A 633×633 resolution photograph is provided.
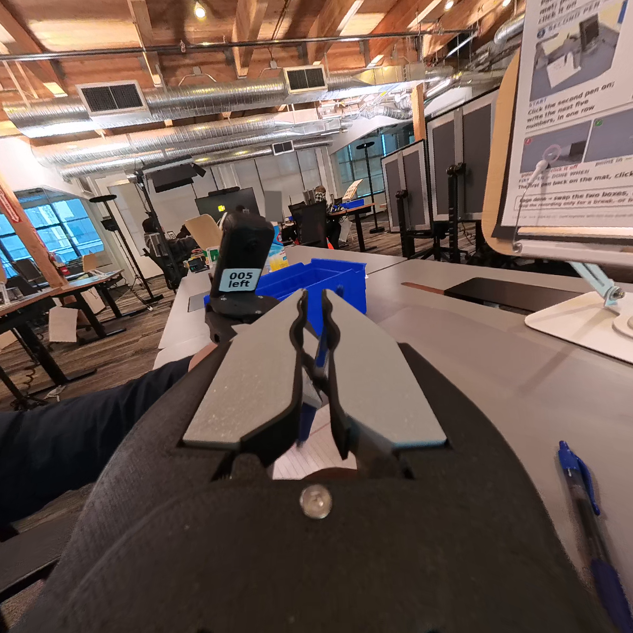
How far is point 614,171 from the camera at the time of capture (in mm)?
249

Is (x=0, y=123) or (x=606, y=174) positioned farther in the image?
(x=0, y=123)

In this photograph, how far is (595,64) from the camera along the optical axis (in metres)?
0.249

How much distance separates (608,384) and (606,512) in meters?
0.146

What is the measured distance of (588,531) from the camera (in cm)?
16.6

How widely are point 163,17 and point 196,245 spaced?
108.78 inches

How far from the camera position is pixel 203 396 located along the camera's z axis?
0.244 ft

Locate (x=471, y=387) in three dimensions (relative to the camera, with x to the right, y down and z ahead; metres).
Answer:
(0.175, 0.080, 0.304)

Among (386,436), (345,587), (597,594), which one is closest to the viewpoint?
(345,587)

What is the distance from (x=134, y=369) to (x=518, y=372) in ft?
9.558

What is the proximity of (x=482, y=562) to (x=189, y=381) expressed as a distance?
76 mm

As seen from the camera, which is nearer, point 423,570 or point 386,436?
point 423,570

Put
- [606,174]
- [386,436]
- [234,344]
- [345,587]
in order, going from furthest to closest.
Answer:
[606,174] → [234,344] → [386,436] → [345,587]

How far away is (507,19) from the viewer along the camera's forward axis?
411.5 cm

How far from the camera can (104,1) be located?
9.282 feet

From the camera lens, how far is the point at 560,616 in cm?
3.8

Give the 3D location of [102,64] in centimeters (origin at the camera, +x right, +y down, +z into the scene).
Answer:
(-289.9, -339.7, 361.8)

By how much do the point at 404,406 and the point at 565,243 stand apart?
34.2cm

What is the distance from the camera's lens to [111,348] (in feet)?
10.436

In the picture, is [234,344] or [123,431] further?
[123,431]

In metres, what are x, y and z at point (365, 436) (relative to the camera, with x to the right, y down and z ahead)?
(0.012, 0.030, 0.067)

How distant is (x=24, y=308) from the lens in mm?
2049
